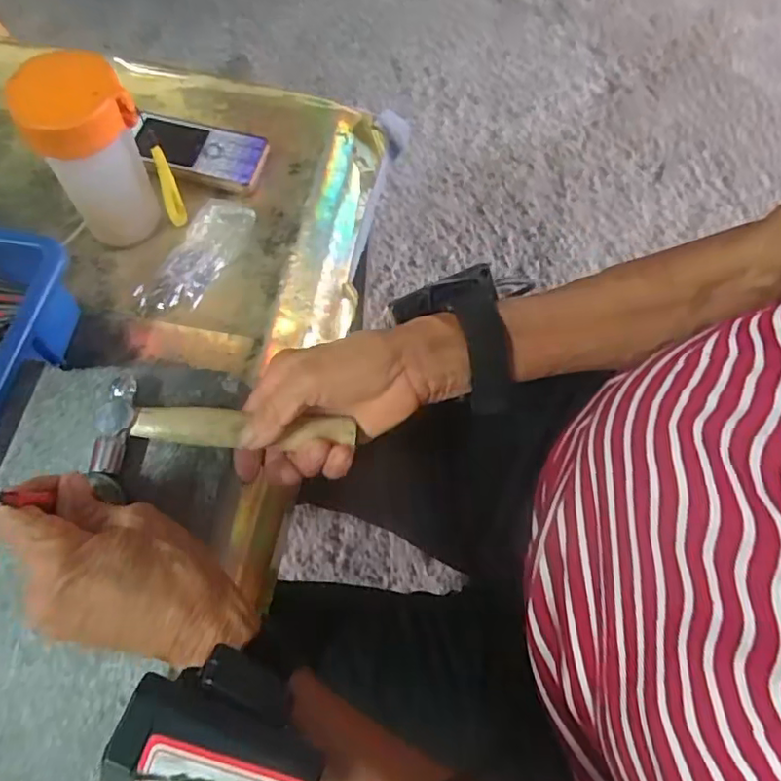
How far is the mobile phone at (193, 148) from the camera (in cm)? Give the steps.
Edge pixels: (134, 138), (263, 165)
Actual size across the view ≈ 11.3 cm
Size in pixels = √((263 - 134)² + (165 - 138)²) = 132 px
Focal length ≈ 580 px
Depth = focal length × actual size / size in pixels = 580 × 11.3 / 132 = 49.7 cm
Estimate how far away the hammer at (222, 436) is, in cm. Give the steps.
Edge pixels: (108, 396), (357, 443)
Actual size across the view ≈ 14.6 cm
Size in pixels = √((357 - 108)² + (443 - 396)²) = 253 px
Depth = focal length × actual size / size in pixels = 580 × 14.6 / 253 = 33.5 cm
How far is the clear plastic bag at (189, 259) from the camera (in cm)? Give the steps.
Edge pixels: (240, 203), (151, 316)
Actual size across the view ≈ 11.2 cm
Size in pixels = √((240 - 151)² + (316 - 203)²) = 144 px
Depth = focal length × actual size / size in pixels = 580 × 11.2 / 144 = 45.1 cm
